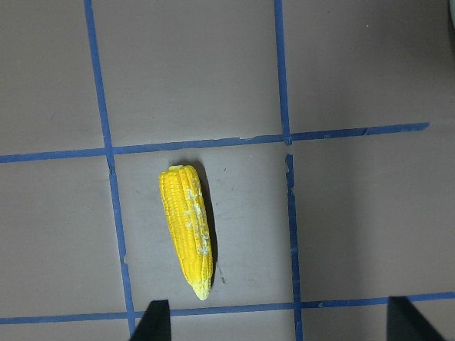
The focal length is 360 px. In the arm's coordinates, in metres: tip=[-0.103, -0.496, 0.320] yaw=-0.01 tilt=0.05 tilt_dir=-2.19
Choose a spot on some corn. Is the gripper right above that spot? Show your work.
Corn: pixel (181, 196)
Spot straight below the gripper: (264, 186)
Gap right in the image: about -0.103 m
Gap up in the image: about -0.006 m
Image right, in the arm's axes = (cos(yaw), sin(yaw)) = (cos(-0.01), sin(-0.01)) = (1.000, -0.010)
Image up, in the arm's axes = (-sin(yaw), cos(yaw)) = (0.010, 1.000)
Move = gap right * image right + gap up * image up = -0.103 * (1.000, -0.010) + (-0.006) * (0.010, 1.000) = (-0.103, -0.005) m
New position = tip + move = (-0.103, -0.496) + (-0.103, -0.005) = (-0.206, -0.501) m
Length of the move = sqrt((-0.103)^2 + (-0.005)^2) = 0.103 m
Lined up (within 0.02 m)? 0.103 >= 0.02, so no
